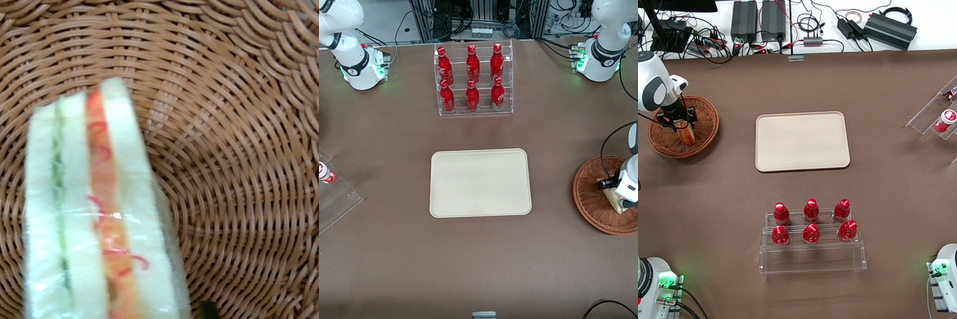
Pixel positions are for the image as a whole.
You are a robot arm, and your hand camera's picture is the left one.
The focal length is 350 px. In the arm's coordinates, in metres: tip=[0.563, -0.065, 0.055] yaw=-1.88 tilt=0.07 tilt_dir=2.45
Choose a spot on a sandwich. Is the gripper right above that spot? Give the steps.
Sandwich: at (103, 278)
Going straight down, the gripper lands at: (129, 314)
Offset right in the picture: about -0.005 m
Offset up in the picture: about 0.033 m
Picture right, in the arm's axes = (cos(yaw), sin(yaw)) = (cos(-1.88), sin(-1.88)) = (-0.304, -0.953)
Picture up, in the arm's axes = (-sin(yaw), cos(yaw)) = (0.953, -0.304)
Move = offset right * picture right + offset up * picture up = -0.005 * (-0.304, -0.953) + 0.033 * (0.953, -0.304) = (0.033, -0.005) m
Target = tip + move = (0.563, -0.065) + (0.033, -0.005) = (0.596, -0.070) m
Length of the move = sqrt(0.033^2 + (-0.005)^2) = 0.033 m
Lined up (within 0.02 m)? 0.033 >= 0.02, so no
